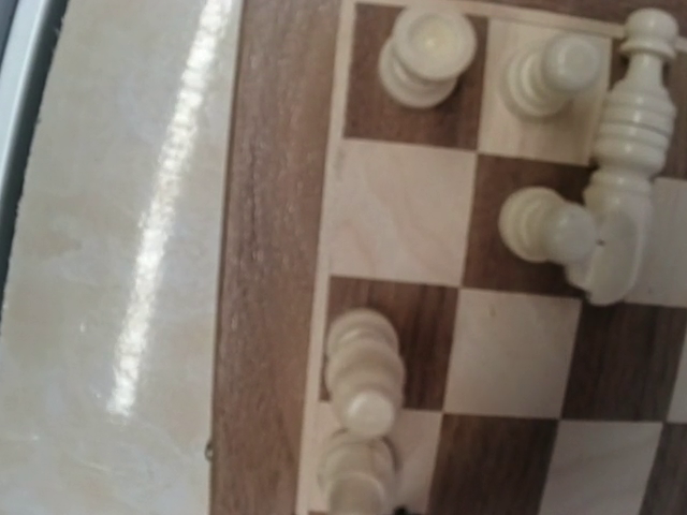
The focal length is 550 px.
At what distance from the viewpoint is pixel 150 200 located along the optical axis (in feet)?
0.480

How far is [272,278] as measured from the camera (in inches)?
4.87

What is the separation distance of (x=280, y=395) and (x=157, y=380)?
0.155 feet

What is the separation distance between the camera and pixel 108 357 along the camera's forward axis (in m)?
0.153

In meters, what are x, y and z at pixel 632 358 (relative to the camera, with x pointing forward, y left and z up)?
(0.124, -0.072, -0.025)

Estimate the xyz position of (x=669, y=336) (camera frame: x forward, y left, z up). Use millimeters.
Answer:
(123, -82, -19)

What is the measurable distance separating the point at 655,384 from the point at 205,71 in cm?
14.3

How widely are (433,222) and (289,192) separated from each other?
33mm

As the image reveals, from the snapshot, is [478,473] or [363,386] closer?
[363,386]

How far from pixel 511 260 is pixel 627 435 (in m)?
0.057

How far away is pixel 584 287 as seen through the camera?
11.1 cm

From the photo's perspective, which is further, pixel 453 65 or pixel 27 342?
pixel 27 342

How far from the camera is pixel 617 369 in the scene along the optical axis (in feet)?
0.407

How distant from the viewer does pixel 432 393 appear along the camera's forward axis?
126 millimetres

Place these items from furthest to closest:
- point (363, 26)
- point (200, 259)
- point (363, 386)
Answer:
point (200, 259), point (363, 26), point (363, 386)

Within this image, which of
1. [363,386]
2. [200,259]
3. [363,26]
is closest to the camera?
[363,386]

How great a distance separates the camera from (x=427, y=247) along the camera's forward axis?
0.399 ft

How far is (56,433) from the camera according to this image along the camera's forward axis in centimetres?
15.8

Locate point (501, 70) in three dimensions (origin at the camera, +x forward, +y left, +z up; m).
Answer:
(0.116, -0.036, 0.042)

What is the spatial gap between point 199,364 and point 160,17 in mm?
98

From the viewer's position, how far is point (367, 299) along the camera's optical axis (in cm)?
12.4

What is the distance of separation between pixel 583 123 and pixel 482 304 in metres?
0.047
